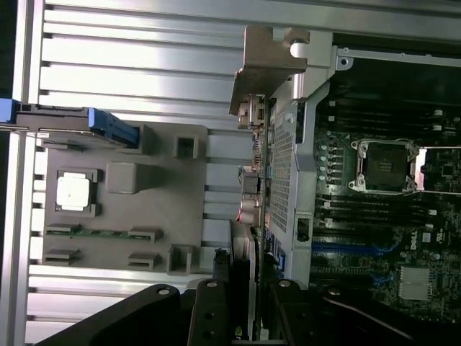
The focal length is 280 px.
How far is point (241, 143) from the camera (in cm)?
40.6
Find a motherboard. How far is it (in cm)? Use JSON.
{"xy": [386, 239], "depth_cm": 39.2}
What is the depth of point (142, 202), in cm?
39.6
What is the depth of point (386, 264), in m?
0.39
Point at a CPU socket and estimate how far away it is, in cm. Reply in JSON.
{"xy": [385, 172], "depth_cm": 39.0}
